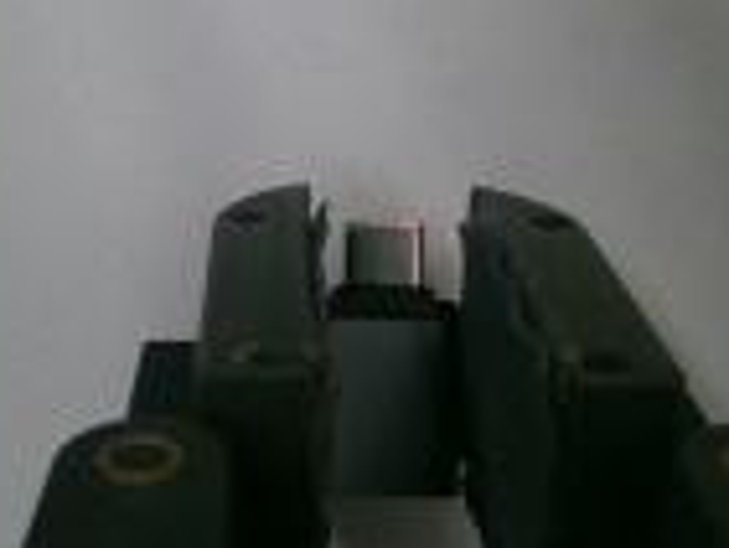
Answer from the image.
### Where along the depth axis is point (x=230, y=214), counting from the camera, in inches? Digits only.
4.5

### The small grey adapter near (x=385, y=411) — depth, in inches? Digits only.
3.6

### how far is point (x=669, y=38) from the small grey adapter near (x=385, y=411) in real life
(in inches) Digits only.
2.5

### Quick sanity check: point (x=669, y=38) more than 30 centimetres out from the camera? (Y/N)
N

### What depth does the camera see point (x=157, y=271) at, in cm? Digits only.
12.2

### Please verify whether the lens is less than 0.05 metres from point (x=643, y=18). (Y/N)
N

